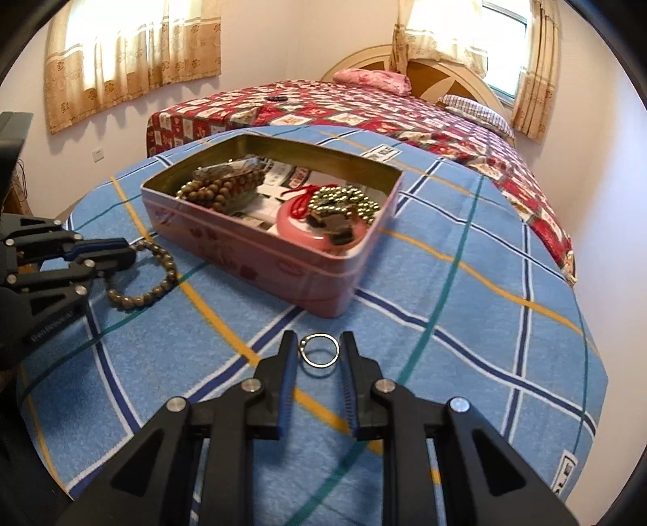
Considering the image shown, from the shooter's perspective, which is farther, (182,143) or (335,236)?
(182,143)

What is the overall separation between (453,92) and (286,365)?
2421 millimetres

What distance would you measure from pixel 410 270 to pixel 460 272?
47 mm

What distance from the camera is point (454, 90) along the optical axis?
1.424 meters

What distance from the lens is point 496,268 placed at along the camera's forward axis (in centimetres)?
18.5

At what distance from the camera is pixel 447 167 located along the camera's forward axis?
1.070 feet

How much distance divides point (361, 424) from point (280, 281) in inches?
3.91

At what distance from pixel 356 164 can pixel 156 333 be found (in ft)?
0.743

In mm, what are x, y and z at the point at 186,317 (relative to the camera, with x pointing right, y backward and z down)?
(-83, -143, 27)

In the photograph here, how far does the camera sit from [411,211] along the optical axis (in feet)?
0.786

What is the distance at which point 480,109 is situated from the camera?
1.227 metres

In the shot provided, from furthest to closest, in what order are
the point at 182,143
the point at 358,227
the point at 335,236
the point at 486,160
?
the point at 182,143, the point at 486,160, the point at 358,227, the point at 335,236

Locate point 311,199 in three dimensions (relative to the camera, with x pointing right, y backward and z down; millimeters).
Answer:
(-3, -204, -65)

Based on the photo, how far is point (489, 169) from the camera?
0.399m

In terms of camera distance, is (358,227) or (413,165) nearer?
(358,227)

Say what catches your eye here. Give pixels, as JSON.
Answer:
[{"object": "metal ring", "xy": [320, 350]}]

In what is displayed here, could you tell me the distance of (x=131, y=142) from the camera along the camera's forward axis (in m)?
1.322

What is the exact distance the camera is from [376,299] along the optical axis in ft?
0.533
